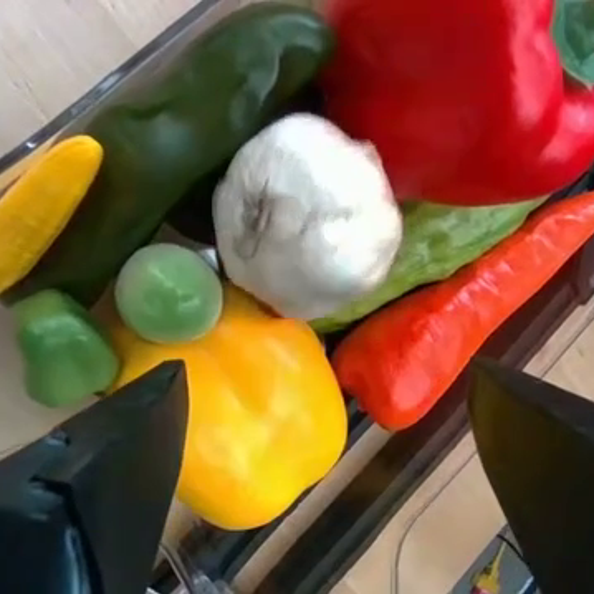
Q1. Suppose the dark green pepper at 171,134 is dragged straight away from the white garlic bulb. Which way does it move in the camera's view, right or left?
A1. Left.

Q2. To switch this shot from landscape to portrait, suppose you rotate it a quarter turn to the right, clockwise. Would the white garlic bulb then sit above or below the red pepper at 469,83?
A2. Above.

Q3. Is the orange-red carrot farther from the left or right edge of the photo?
A3. Left.

Q4. In standard image coordinates, is the x value of the corn cob greater than half the image width?
A4. No.

Q5. One statement says the corn cob is right of the image centre; another says it is left. Which should be rejected, the second or the first?
A5. The first.

Q6. Does the dark green pepper at 171,134 fail to be farther from the lens than the orange-red carrot?
A6. Yes.

